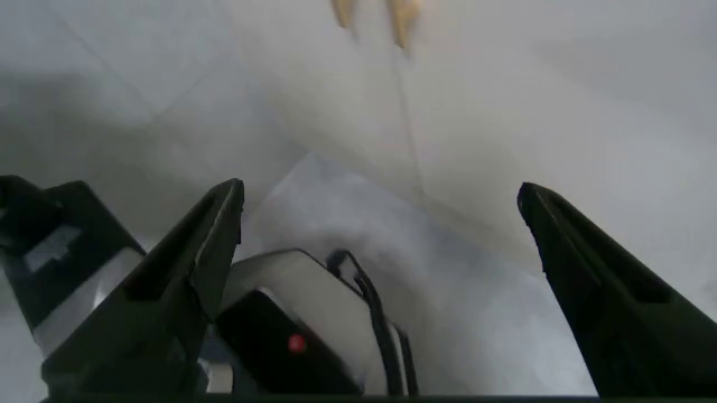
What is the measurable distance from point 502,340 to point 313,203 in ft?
1.78

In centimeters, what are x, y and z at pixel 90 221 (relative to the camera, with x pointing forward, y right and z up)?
(49.7, -36.4, -2.9)

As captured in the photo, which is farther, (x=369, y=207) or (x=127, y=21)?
(x=369, y=207)

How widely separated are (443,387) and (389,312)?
0.18m

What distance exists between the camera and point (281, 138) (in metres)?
0.95

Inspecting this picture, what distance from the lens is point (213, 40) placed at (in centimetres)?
69.9

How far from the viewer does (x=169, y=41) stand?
2.101ft

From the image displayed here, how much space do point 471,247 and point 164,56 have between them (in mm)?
709

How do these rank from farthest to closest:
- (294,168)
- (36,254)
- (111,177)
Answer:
(294,168) > (111,177) > (36,254)

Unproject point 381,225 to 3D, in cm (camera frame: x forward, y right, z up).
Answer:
(88.3, 5.8, -6.2)

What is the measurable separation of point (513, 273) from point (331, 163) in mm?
528

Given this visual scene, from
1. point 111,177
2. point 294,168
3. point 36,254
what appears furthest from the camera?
point 294,168

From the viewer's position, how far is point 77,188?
530 mm

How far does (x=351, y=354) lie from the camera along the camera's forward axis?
590 mm

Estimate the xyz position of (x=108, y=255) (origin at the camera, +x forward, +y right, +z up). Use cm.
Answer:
(46.3, -31.6, -7.1)

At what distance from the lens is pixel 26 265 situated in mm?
479

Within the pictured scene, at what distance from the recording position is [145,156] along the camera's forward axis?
2.367ft

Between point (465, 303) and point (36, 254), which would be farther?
point (465, 303)

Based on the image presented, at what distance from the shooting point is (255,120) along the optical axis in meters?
0.87

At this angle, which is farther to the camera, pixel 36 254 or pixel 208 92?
pixel 208 92

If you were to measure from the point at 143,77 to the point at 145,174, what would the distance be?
19.7 cm

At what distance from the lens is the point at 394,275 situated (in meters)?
0.82

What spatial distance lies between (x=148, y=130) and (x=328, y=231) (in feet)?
1.47
